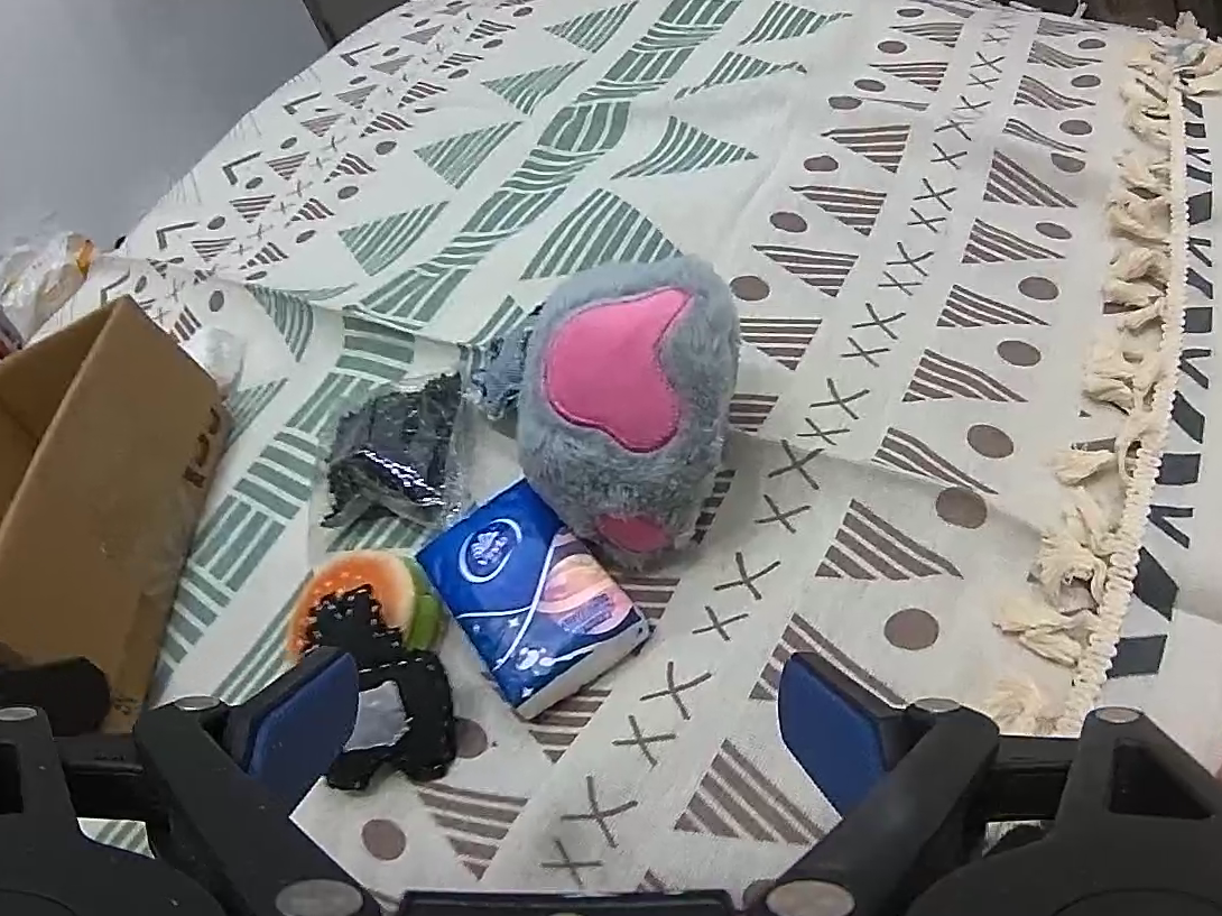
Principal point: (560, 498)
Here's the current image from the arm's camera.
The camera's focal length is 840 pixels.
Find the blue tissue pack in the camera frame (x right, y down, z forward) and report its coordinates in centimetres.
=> [-1.3, 4.5, 27.6]
